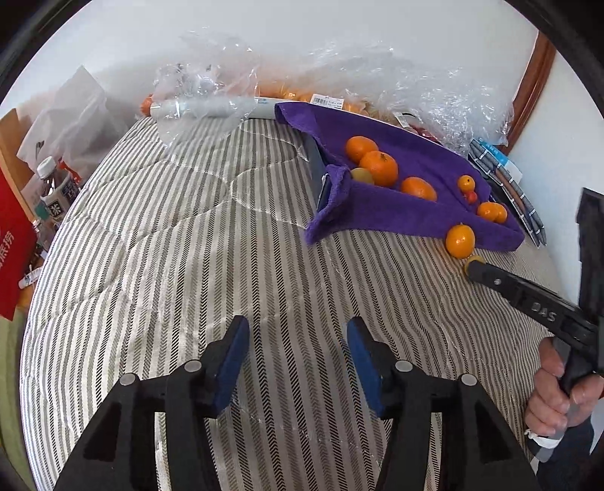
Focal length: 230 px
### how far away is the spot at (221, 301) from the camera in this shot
13.0 centimeters

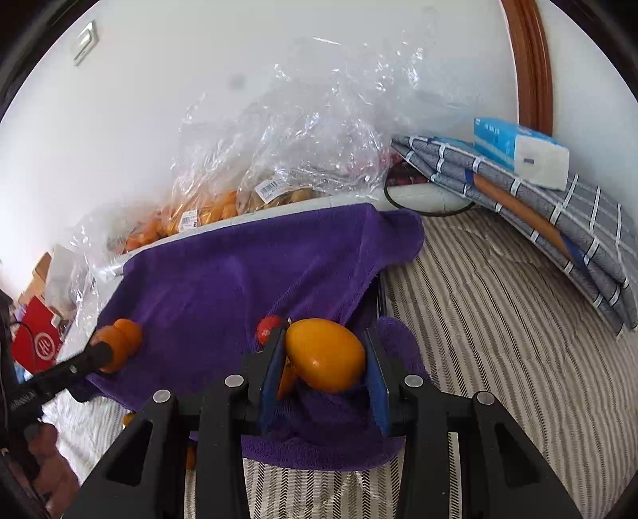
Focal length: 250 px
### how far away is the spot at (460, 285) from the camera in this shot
17.4 centimeters

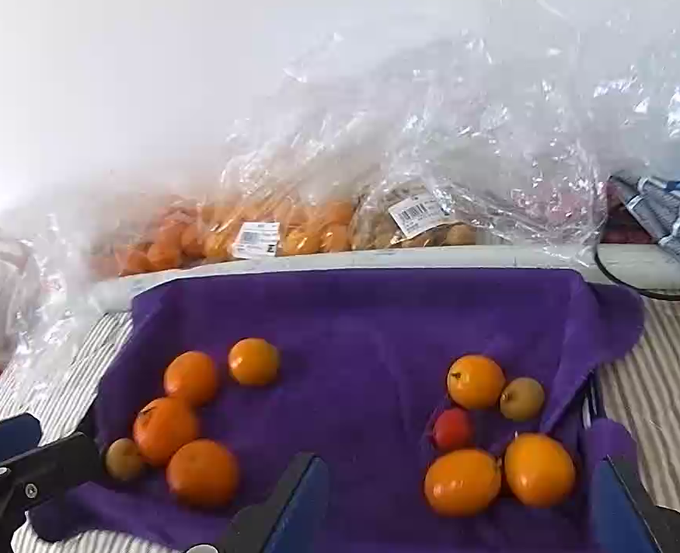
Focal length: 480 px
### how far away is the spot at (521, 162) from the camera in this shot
35.1 centimeters

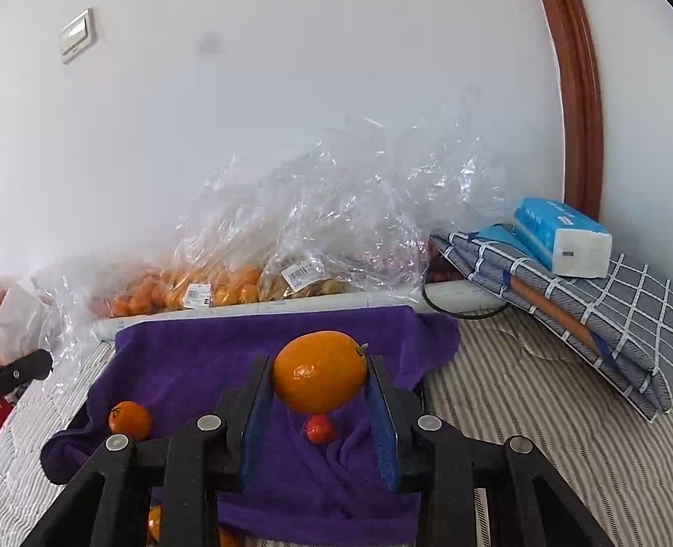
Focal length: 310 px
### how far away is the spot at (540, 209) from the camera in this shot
32.7 centimeters

